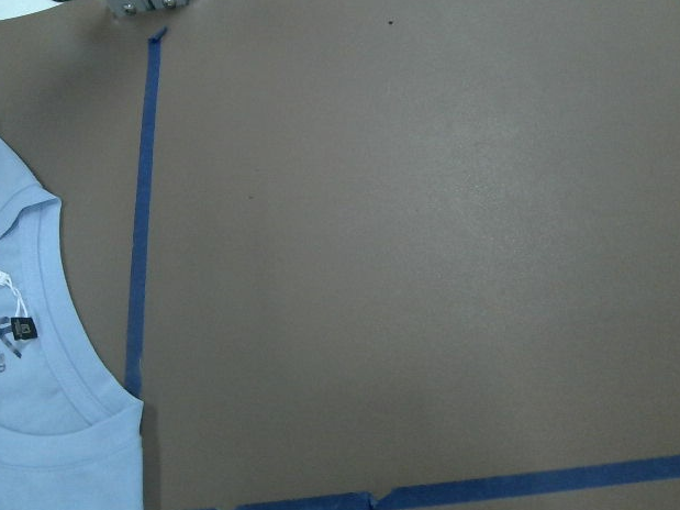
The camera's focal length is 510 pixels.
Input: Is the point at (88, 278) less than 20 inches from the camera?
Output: yes
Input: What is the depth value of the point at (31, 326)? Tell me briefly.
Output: Estimated at 12.3 inches.
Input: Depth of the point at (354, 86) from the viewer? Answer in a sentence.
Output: It's roughly 14.4 inches from the lens.
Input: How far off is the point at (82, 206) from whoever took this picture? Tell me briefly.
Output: Depth: 13.7 inches.
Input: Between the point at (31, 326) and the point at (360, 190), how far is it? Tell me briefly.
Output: About 8.7 inches, straight-line.
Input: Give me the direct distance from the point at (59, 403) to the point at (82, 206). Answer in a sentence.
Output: It comes to 5.2 inches.
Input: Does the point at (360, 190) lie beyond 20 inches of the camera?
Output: no
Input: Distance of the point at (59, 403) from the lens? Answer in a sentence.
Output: It's about 11.4 inches away.
